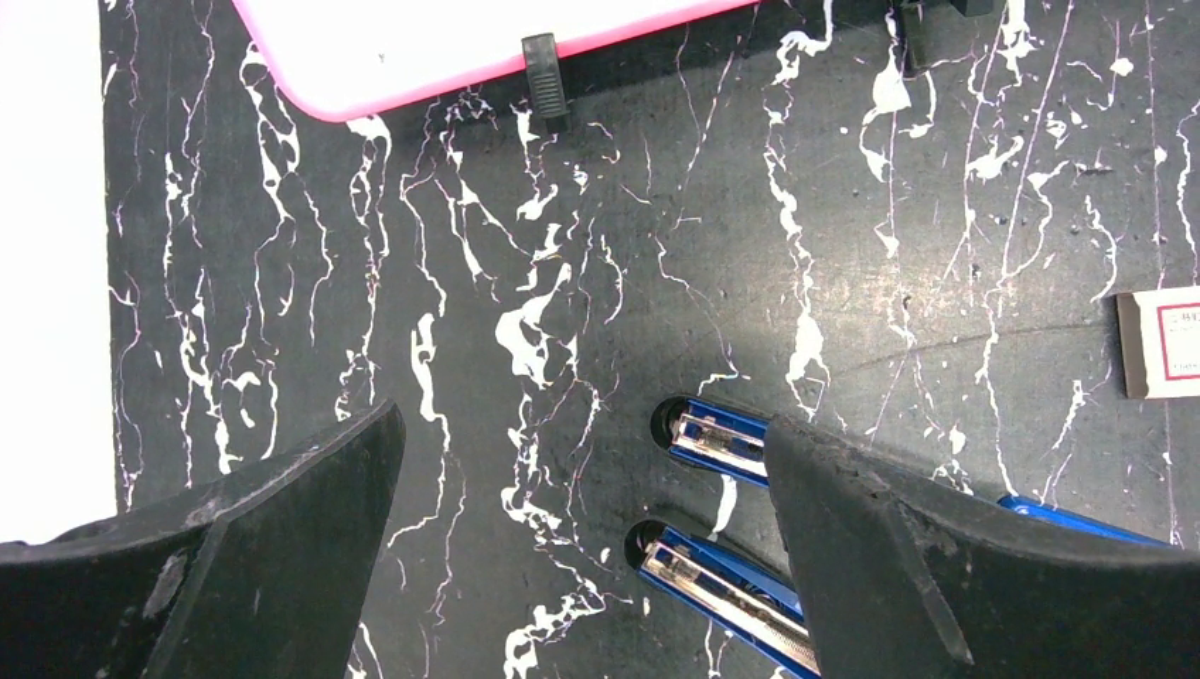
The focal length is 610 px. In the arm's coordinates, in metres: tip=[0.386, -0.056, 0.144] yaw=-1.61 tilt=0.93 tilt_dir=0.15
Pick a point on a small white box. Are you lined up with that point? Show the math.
Small white box: pixel (1156, 311)
Spot straight below the gripper: (653, 394)
Offset right in the image ≈ 0.182 m
Offset up in the image ≈ 0.032 m
Image right, in the arm's axes = (cos(yaw), sin(yaw)) = (cos(-1.61), sin(-1.61)) = (-0.039, -0.999)
Image up, in the arm's axes = (-sin(yaw), cos(yaw)) = (0.999, -0.039)
Move = offset right · image right + offset up · image up = 0.182 · (-0.039, -0.999) + 0.032 · (0.999, -0.039) = (0.025, -0.183) m
Target = tip + move = (0.386, -0.056) + (0.025, -0.183) = (0.411, -0.239) m
Distance to move = √(0.025² + (-0.183)²) = 0.185 m
Lined up (within 0.02 m)? 0.185 ≥ 0.02, so no
